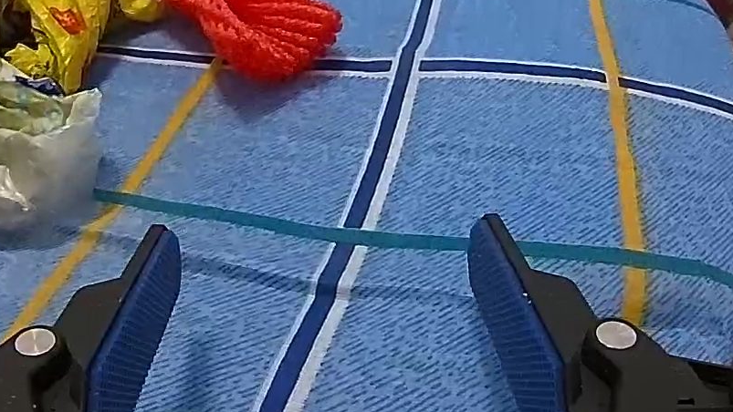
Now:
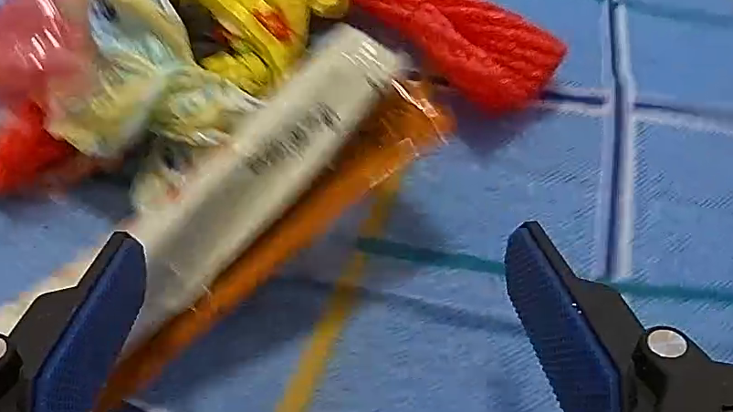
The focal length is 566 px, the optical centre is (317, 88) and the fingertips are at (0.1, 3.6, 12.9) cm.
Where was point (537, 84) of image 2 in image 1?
[308, 51]
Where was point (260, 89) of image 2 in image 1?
[43, 73]
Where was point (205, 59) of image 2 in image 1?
[9, 51]
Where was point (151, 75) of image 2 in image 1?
out of view
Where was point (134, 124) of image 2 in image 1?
out of view
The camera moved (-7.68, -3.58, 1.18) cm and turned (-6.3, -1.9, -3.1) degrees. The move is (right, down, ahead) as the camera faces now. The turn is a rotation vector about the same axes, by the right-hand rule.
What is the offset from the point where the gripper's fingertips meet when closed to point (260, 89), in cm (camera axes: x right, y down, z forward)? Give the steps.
Match in image 1: (43, 73)
Lens distortion: too large to triangulate
Depth ≈ 19.8 cm
Right of the camera = (x - centre x) * depth / focal length = (260 - 317) * 19.8 / 566 = -2.0 cm
Down from the camera = (y - centre y) * depth / focal length = (89 - 88) * 19.8 / 566 = 0.0 cm
Offset = (right, down, depth) - fingertips = (-2.0, 0.0, 19.8) - (0.1, 3.6, 12.9) = (-2.1, -3.6, 6.9) cm
Between the fingers? no
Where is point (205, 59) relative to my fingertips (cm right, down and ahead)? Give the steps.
Match in image 1: (9, 51)
Lens distortion: too large to triangulate
Depth ≈ 20.5 cm
Right of the camera = (x - centre x) * depth / focal length = (205 - 317) * 20.5 / 566 = -4.1 cm
Down from the camera = (y - centre y) * depth / focal length = (59 - 88) * 20.5 / 566 = -1.1 cm
Offset = (right, down, depth) - fingertips = (-4.1, -1.1, 20.5) - (0.1, 3.6, 12.9) = (-4.2, -4.7, 7.6) cm
Between the fingers? no
